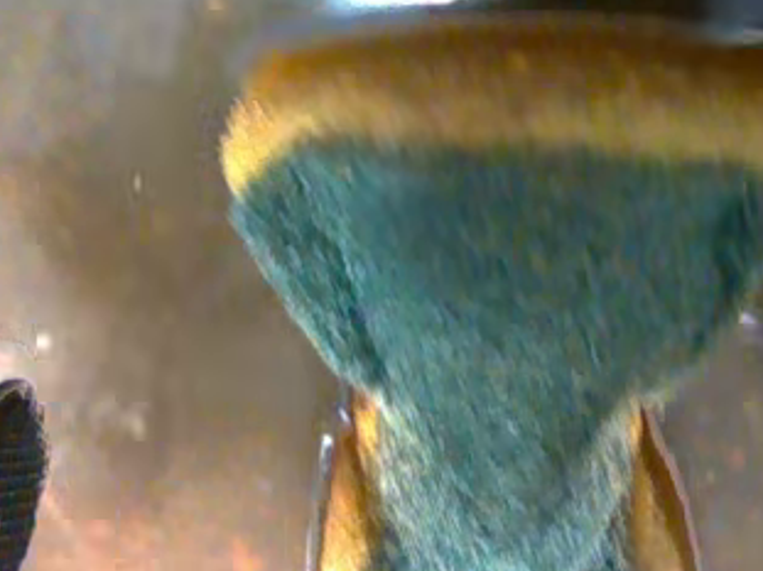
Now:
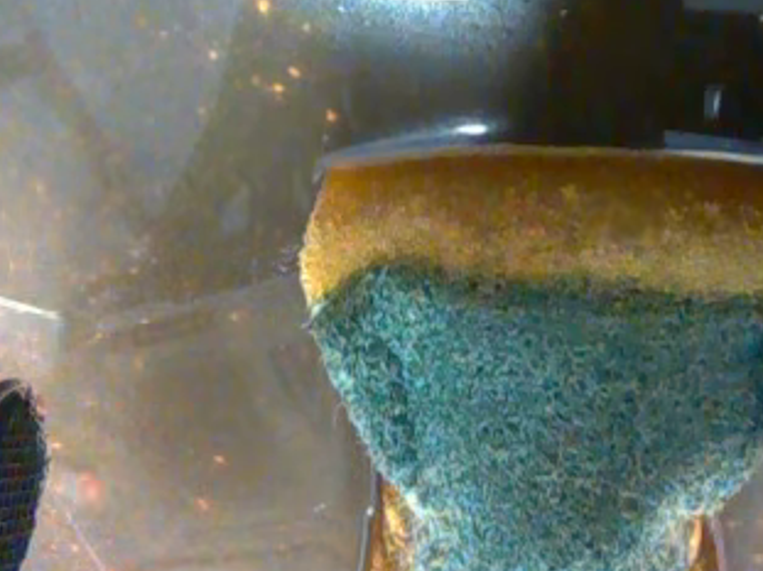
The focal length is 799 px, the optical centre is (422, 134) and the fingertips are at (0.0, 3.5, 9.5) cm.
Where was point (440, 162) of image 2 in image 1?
[377, 41]
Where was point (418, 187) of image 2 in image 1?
[351, 65]
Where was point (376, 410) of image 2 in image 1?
[319, 304]
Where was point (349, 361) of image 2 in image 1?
[280, 252]
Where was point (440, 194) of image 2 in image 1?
[374, 70]
